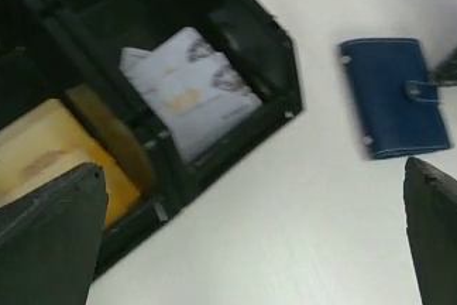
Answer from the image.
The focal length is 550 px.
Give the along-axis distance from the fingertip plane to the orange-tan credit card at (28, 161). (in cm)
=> About 12.1 cm along the axis.
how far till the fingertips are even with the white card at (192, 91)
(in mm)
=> Roughly 193 mm.
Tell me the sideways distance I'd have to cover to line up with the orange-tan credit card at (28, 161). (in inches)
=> Probably 5.8 in to the left.
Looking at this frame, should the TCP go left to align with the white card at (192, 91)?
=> yes
